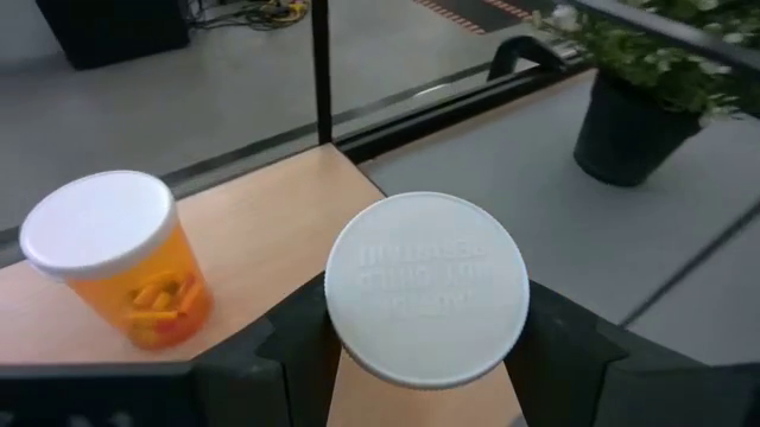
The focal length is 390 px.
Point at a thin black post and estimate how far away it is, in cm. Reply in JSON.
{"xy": [323, 21], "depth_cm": 21.0}
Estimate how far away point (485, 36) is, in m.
2.41
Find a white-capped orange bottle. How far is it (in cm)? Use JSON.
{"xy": [103, 241], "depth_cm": 12.2}
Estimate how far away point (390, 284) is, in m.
0.07
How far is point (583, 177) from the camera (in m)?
0.33
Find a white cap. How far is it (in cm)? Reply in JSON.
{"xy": [425, 276], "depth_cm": 7.5}
